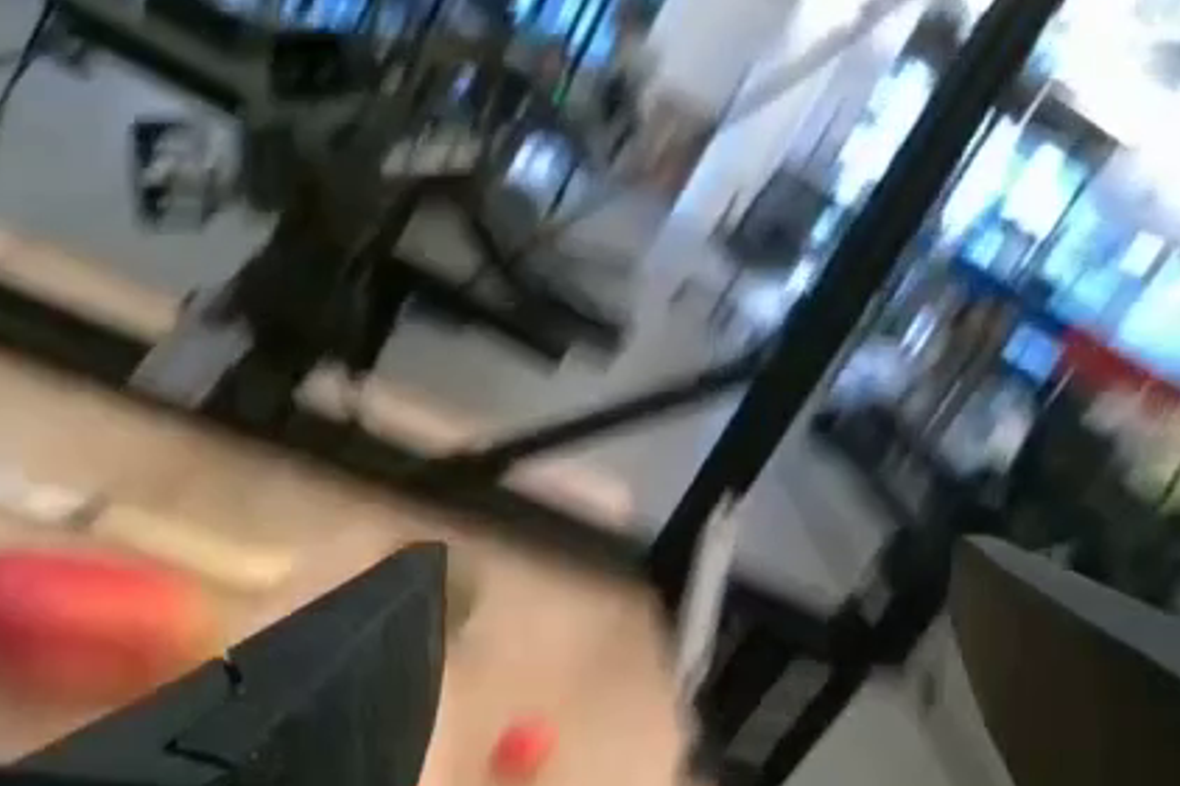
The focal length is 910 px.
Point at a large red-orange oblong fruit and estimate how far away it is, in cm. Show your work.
Pixel: (85, 625)
Endpoints: (85, 552), (85, 697)
Size in the image = 697 - 552 = 145 px
Actual size: about 6.7 cm
Depth = focal length * actual size / size in the image = 910 * 6.7 / 145 = 42.0 cm
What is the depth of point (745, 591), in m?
0.846
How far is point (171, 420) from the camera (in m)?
0.649
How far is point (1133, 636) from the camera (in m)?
0.077
